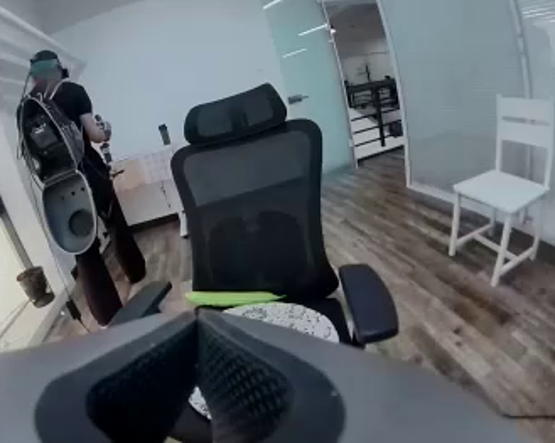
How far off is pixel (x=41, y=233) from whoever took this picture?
1.42 m
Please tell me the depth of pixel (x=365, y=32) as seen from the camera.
2.75 m
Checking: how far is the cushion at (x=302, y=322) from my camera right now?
0.72 m
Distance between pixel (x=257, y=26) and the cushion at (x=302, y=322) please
2.79 m
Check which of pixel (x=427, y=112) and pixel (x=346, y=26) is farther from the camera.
pixel (x=346, y=26)
